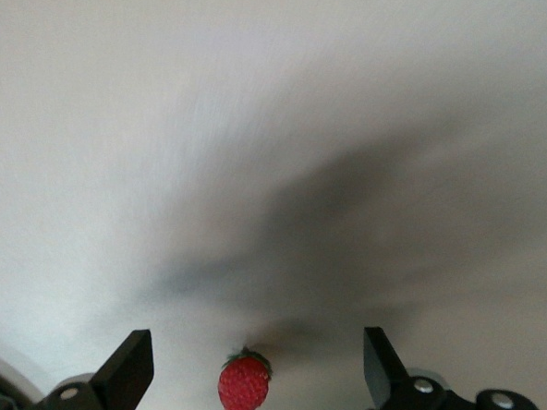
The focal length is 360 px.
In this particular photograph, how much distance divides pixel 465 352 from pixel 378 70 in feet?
0.434

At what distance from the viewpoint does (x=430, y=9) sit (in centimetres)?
11.2

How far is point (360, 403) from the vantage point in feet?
0.660

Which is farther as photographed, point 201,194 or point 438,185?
point 201,194

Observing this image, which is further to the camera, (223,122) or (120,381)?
(223,122)

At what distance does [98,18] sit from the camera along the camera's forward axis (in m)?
0.155

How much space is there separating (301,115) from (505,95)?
7.1cm

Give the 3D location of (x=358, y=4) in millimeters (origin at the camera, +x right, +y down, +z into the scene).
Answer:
(28, -67, 118)

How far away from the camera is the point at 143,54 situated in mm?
154

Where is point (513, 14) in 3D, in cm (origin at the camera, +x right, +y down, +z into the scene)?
(7.3, -5.8, 10.5)

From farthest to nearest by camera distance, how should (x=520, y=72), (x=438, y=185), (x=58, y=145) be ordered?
(x=58, y=145), (x=438, y=185), (x=520, y=72)

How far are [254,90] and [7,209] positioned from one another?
7.95 inches

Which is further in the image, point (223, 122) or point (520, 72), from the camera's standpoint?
point (223, 122)

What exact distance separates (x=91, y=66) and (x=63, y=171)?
0.069 meters

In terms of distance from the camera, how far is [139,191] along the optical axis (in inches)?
7.51

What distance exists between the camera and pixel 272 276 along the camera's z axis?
0.183m

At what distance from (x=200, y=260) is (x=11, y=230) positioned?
0.152 m

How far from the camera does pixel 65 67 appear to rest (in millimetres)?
173

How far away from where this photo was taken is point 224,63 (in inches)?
5.65

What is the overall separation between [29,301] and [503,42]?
344mm

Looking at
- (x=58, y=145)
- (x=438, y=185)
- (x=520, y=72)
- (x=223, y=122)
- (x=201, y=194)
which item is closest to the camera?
(x=520, y=72)

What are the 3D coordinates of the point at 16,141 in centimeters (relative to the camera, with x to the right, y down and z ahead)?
(-14.9, -3.7, 20.8)

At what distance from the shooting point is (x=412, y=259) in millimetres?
152
